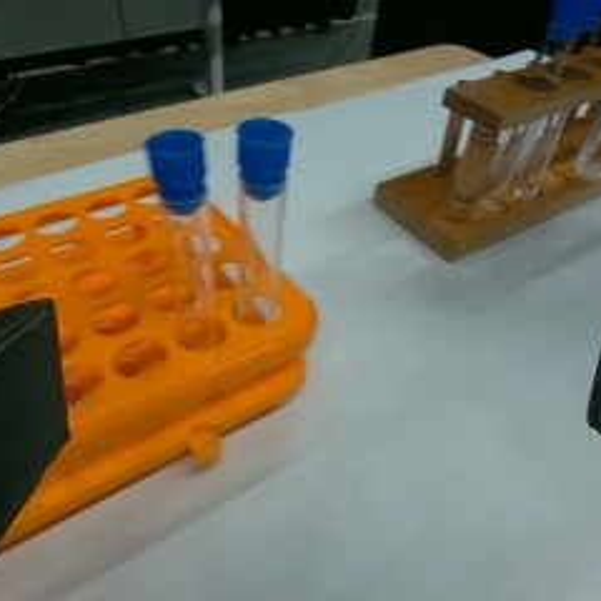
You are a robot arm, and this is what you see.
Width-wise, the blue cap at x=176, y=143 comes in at 1.4cm.
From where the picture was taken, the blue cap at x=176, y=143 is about 14.5cm away.
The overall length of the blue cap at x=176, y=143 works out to 2.3cm.
